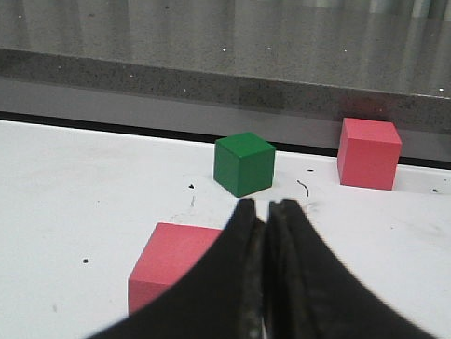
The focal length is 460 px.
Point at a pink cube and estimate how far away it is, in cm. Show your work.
Location: (168, 263)
Edges: (127, 298), (192, 225)
Size in pixels = √((192 − 127)² + (298 − 225)²) = 98 px
True size ≈ 6.3 cm
Distance = focal length × true size ÷ size in pixels = 460 × 6.3 ÷ 98 = 29.6 cm
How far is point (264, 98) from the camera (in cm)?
56.9
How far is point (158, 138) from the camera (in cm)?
58.8
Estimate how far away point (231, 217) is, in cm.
11.1
